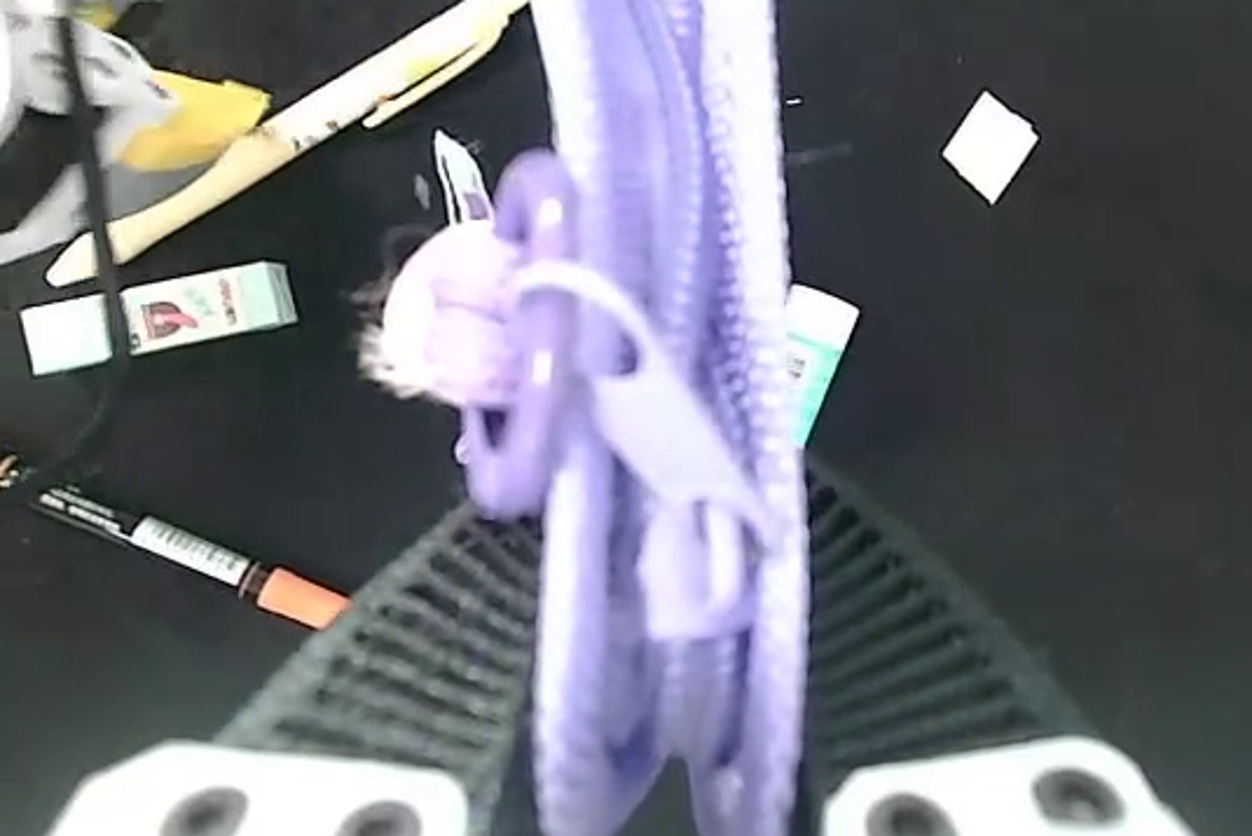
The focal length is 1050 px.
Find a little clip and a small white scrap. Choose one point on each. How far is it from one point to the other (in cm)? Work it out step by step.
Little clip: at (462, 179), depth ≈ 29.1 cm
Small white scrap: at (988, 141), depth ≈ 31.1 cm
Offset across the image ≈ 15.0 cm
Depth offset = 31.1 - 29.1 = 2.0 cm
Total distance = √(offset across the image² + depth offset²) = √(15.0² + 2.0²) = 15.1 cm
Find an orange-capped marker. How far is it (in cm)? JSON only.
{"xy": [176, 551], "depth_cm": 27.6}
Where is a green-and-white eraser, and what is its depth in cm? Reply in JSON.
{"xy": [162, 317], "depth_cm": 27.1}
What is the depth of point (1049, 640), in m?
0.314
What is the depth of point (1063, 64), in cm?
31.4
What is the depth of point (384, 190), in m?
0.288
